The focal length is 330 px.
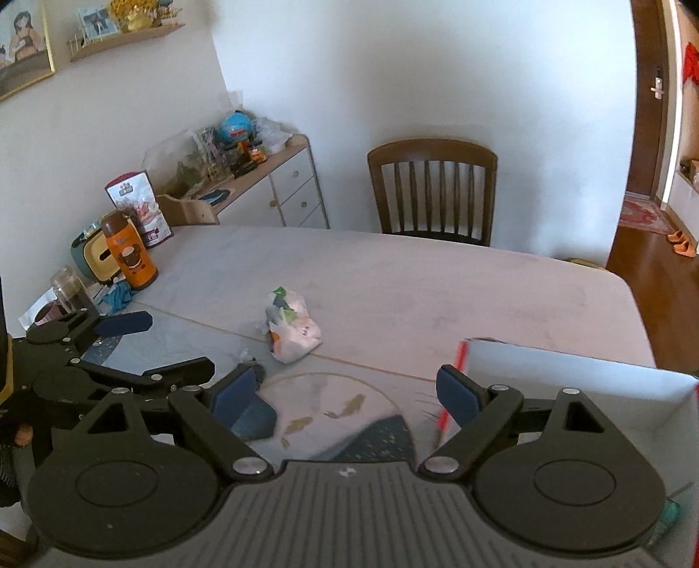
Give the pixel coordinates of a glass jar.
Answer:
(72, 290)

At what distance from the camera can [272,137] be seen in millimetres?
1175

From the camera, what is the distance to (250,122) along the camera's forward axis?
4.027 feet

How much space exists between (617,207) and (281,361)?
1.31m

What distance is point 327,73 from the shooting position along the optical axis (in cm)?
104.3

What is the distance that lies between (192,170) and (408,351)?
1.02 meters

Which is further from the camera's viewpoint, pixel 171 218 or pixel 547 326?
pixel 171 218

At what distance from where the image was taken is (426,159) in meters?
1.04

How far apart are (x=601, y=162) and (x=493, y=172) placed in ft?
1.52

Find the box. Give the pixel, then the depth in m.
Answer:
(568, 371), 0.251 m

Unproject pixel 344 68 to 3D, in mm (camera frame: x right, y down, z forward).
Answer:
(-7, -828, 1011)

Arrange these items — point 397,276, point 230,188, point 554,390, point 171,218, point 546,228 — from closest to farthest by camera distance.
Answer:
point 554,390
point 397,276
point 171,218
point 230,188
point 546,228

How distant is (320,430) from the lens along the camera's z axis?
1.174ft

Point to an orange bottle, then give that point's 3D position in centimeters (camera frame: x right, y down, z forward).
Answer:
[128, 253], at (-49.8, -8.7, 62.4)

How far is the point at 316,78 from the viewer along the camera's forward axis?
3.513 ft

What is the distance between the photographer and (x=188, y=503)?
0.04m

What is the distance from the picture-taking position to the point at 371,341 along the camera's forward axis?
449 mm

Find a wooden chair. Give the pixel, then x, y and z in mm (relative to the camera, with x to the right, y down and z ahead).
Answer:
(432, 192), at (316, -367, 1141)

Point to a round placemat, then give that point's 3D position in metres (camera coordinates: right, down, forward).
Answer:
(332,411), at (-0.017, 0.144, 0.376)

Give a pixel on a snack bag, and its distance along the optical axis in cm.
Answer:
(140, 209), 77.6 cm

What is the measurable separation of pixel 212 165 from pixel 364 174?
0.61 meters

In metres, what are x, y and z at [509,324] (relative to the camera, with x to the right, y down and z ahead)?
(0.228, 0.046, 0.418)

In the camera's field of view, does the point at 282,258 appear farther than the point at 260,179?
No
